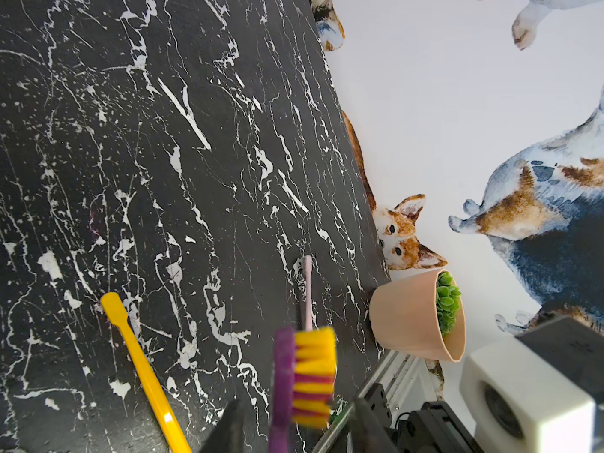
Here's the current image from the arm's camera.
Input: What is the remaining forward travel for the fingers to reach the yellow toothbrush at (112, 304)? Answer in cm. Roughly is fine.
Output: 12cm.
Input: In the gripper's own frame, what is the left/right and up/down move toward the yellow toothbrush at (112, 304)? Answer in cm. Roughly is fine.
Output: 15cm left and 5cm down.
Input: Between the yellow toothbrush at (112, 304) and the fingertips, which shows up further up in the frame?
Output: The yellow toothbrush at (112, 304).
